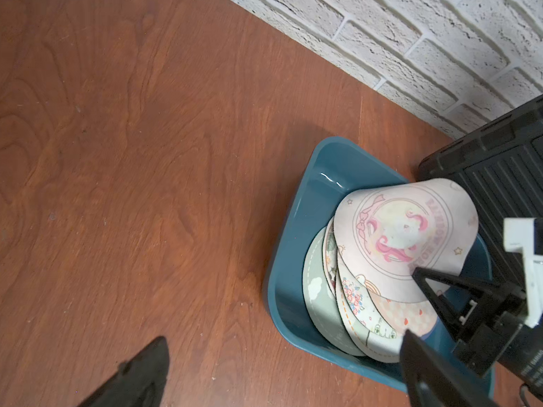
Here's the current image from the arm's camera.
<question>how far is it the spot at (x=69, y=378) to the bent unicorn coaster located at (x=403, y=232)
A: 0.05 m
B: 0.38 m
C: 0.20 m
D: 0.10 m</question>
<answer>B</answer>
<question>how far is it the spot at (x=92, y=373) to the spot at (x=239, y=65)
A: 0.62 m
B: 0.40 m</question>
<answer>B</answer>
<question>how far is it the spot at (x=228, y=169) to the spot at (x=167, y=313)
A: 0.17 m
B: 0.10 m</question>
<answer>A</answer>
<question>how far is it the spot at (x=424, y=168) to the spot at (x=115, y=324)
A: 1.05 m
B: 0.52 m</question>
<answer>B</answer>
